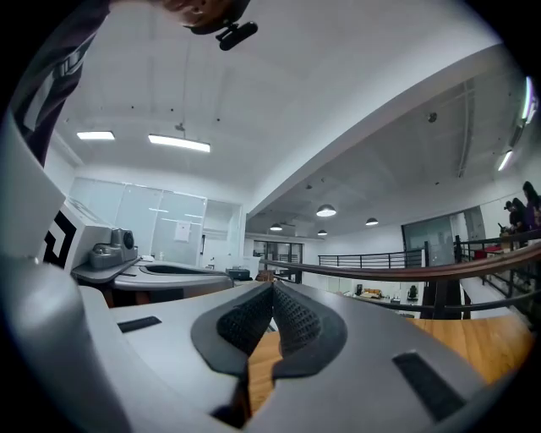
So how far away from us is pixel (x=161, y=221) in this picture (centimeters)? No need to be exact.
Around 264 cm.
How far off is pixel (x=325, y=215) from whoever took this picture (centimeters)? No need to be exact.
The depth is 342 cm.
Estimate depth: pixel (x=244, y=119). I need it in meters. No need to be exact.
2.46 m or so.
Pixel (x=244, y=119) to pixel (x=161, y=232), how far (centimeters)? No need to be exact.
roughly 336 cm
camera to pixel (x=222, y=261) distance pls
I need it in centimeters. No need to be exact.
I'd estimate 163 cm.
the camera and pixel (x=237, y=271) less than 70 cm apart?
no
